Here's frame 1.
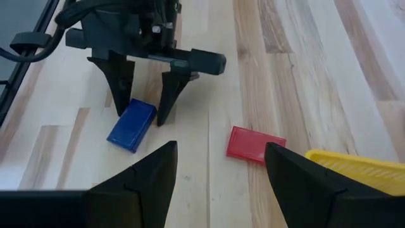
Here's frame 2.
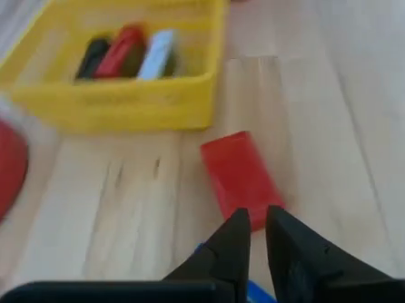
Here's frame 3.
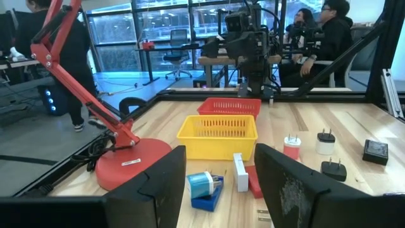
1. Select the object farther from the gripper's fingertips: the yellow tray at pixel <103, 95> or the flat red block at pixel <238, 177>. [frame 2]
The yellow tray.
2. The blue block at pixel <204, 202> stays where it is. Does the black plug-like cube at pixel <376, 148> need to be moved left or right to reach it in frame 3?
Left.
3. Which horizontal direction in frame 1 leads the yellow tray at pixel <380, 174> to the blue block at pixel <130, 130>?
Left.
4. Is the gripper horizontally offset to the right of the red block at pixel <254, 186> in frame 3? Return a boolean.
False
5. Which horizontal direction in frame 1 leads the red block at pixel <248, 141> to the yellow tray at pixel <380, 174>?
Right.
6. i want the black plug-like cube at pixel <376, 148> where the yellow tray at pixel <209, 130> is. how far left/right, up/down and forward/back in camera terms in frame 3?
Left 312 mm; up 29 mm; forward 110 mm.
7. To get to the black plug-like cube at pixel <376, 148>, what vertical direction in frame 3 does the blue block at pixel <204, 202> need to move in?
Up.
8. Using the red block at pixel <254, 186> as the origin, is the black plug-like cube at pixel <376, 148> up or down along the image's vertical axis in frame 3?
Up.
